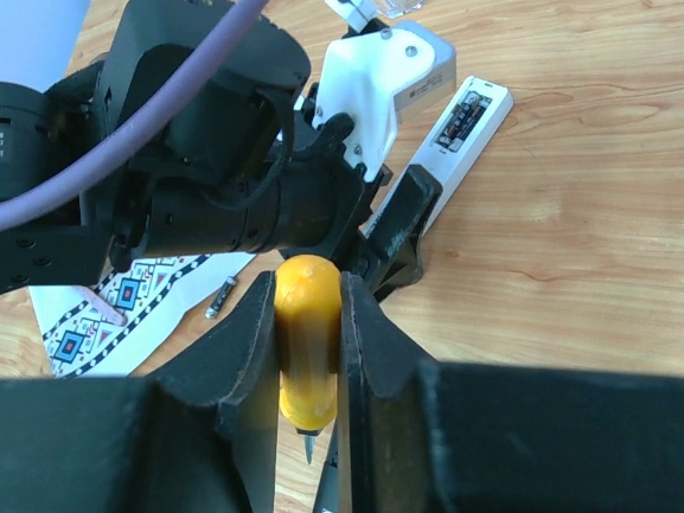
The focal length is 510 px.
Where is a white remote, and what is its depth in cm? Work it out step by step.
Position in the image: (473, 115)
Opposite edges: (428, 134), (472, 164)
Size in pixels = √((472 - 428)² + (164 - 134)²) = 53 px
Physical size ≈ 3.9 cm
Depth = focal length × physical size / size in pixels = 510 × 3.9 / 53 = 37.5 cm
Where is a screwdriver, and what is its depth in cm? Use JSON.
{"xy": [306, 294], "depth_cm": 11.5}
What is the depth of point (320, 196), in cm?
26.8
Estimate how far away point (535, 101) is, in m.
0.36
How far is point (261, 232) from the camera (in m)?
0.25
